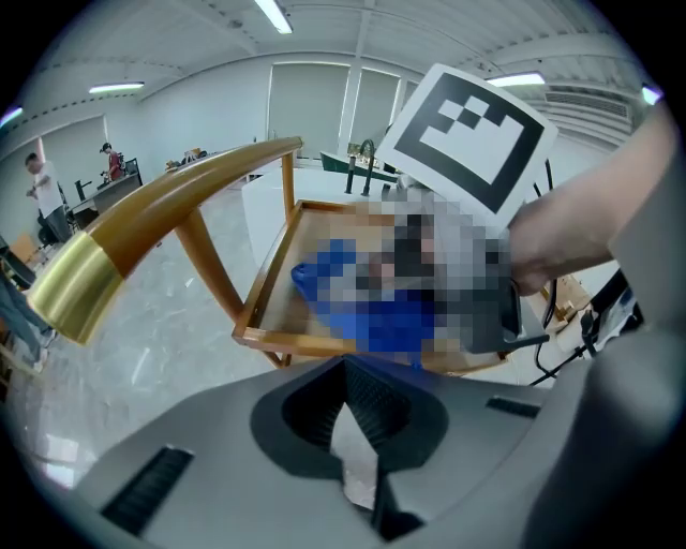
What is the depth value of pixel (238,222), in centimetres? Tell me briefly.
Estimated at 171.8 centimeters.
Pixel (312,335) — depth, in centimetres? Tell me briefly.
The camera is 15.7 centimeters from pixel (312,335).
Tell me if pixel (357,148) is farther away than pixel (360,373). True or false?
True
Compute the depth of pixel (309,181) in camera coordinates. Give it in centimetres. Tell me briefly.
106.9 centimeters, roughly.
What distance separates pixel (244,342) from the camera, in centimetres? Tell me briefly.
I'd estimate 13.3 centimeters.
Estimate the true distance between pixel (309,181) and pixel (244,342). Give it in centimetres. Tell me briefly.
approx 120.7 centimeters
